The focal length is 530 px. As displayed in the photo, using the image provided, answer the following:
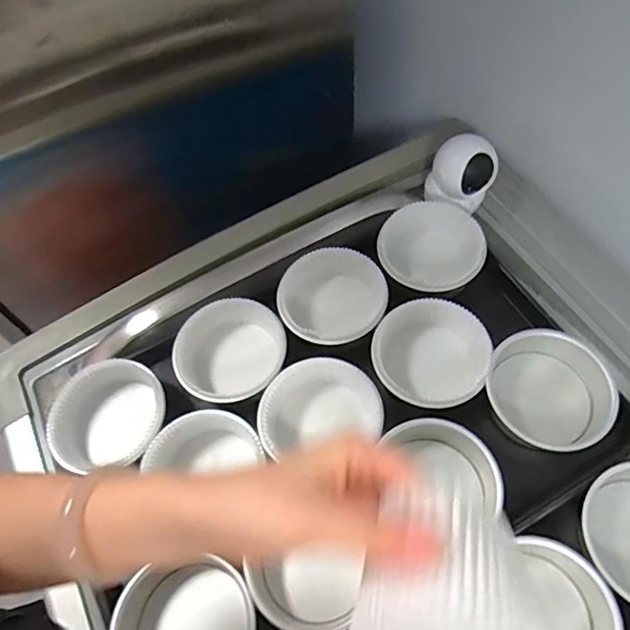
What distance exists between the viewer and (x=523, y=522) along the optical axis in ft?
1.796

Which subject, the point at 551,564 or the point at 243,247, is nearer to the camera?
the point at 551,564

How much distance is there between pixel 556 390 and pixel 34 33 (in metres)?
1.127

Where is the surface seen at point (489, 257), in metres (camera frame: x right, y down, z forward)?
(0.223, -0.074, 0.678)

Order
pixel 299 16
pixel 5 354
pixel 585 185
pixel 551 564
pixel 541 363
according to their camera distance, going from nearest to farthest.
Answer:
pixel 551 564
pixel 541 363
pixel 5 354
pixel 299 16
pixel 585 185

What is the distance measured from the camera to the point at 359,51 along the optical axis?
100.1cm

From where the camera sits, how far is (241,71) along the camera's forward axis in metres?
1.005

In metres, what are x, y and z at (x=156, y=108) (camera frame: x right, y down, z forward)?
(-0.300, -0.392, 1.005)

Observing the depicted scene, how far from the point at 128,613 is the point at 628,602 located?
47.9cm

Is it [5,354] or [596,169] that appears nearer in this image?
[5,354]

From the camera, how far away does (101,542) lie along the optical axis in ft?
0.948

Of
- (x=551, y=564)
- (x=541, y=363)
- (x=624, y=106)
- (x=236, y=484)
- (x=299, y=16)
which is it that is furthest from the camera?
(x=624, y=106)

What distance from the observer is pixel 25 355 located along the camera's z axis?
0.712 metres

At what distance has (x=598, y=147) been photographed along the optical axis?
112.9 cm

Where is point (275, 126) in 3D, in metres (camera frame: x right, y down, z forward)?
(-0.083, -0.394, 1.109)

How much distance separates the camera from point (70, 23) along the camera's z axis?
42.43 inches

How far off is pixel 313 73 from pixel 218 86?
7.33 inches

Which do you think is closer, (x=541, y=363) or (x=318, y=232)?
(x=541, y=363)

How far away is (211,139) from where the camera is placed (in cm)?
108.5

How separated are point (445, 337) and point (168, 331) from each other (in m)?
0.356

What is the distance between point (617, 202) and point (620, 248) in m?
0.125

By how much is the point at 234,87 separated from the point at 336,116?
22.2 cm

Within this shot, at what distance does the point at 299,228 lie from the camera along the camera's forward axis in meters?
0.740
